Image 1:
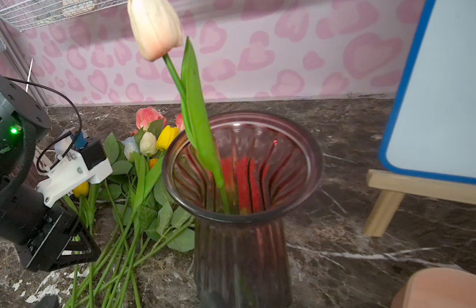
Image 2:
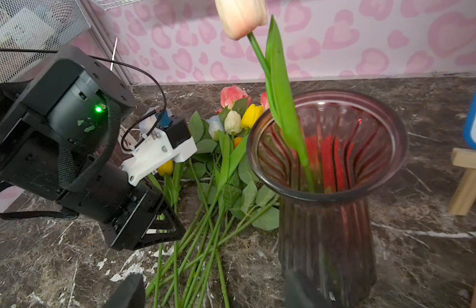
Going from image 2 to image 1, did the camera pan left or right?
right

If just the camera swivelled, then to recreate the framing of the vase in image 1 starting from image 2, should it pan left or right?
right

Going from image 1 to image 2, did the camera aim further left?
yes

